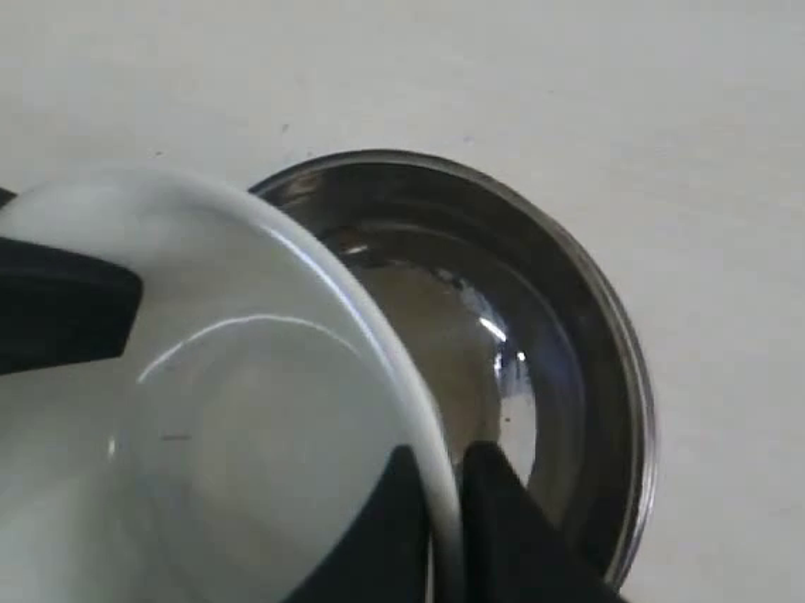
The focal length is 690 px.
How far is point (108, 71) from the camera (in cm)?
32.8
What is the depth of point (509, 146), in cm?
24.9
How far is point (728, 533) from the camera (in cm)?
20.9
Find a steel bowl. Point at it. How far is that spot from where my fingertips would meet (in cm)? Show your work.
Where the fingertips would meet: at (447, 494), depth ≈ 12.0 cm
Steel bowl: at (519, 389), depth ≈ 21.6 cm
Ahead = object depth − fingertip depth = 21.6 − 12.0 = 9.6 cm
Right of the fingertips ≈ 2.2 cm
Down from the fingertips ≈ -0.7 cm
Distance = √(ahead² + right² + down²) = √(9.6² + 2.2² + (-0.7)²) = 9.9 cm
